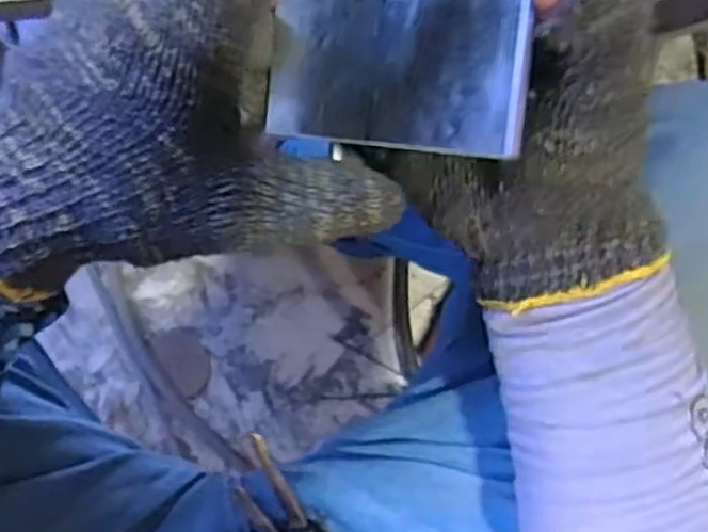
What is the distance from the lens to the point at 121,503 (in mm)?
362

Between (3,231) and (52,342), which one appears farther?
(52,342)

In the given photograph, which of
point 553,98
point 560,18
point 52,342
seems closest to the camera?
point 560,18

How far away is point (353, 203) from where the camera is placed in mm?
268

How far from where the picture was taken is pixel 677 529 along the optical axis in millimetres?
315

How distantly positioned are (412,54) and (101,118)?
102mm

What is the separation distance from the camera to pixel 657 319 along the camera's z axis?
309mm

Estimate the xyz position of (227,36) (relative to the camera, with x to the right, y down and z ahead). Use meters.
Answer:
(-0.036, -0.064, 0.223)

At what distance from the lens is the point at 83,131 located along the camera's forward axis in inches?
9.24

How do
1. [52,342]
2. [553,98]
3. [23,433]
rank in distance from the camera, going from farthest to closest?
[52,342]
[23,433]
[553,98]

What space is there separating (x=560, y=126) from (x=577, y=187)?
22 millimetres

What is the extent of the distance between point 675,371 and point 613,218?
6.4 cm

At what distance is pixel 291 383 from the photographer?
0.916 metres

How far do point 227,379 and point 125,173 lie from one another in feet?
2.256

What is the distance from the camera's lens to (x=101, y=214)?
0.244 m

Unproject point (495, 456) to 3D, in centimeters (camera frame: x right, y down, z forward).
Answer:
(6.3, 8.6, 38.0)

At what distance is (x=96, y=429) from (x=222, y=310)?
522 mm

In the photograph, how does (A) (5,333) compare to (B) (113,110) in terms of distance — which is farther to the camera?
(A) (5,333)

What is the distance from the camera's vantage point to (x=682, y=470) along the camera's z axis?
1.023ft

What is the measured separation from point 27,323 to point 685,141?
0.281 meters

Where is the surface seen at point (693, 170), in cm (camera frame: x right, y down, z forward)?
(14.1, -4.1, 35.8)

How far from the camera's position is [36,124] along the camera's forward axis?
239mm

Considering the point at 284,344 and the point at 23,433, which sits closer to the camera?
the point at 23,433
